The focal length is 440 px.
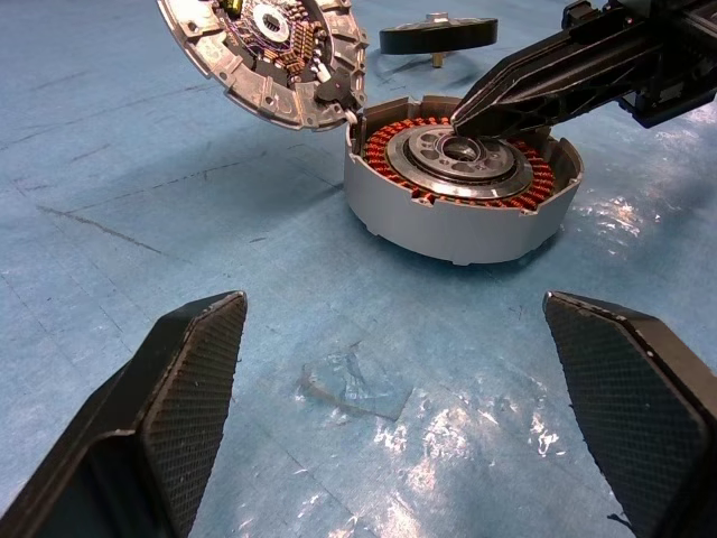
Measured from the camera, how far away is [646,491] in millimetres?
68

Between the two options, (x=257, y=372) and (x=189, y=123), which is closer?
(x=257, y=372)

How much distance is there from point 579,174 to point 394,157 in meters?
0.070

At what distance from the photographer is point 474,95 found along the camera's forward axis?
0.179 metres

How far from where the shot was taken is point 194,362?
0.074 m

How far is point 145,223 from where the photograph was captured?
17.6 cm

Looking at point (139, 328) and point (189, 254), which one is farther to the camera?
point (189, 254)

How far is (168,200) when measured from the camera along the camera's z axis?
0.617ft

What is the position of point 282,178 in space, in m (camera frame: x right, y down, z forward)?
(-0.037, -0.044, 0.206)

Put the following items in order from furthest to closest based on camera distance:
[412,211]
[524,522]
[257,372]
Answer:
[412,211] → [257,372] → [524,522]

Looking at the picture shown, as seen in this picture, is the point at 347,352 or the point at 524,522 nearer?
the point at 524,522

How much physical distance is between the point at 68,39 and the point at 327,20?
23.7cm

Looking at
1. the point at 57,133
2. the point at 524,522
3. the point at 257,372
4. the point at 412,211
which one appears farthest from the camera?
the point at 57,133

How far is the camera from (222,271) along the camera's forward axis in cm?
16.1

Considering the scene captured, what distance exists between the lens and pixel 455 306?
0.158 m

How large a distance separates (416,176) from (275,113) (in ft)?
0.182

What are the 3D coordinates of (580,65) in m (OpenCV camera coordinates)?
(0.079, -0.076, 0.160)

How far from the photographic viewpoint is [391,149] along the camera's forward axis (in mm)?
179

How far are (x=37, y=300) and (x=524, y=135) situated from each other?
197 mm

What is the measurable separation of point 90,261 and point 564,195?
172mm

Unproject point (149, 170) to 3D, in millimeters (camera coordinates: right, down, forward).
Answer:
(-99, -47, 202)

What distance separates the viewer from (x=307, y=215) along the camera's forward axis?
188mm

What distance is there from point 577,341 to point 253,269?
0.370 feet
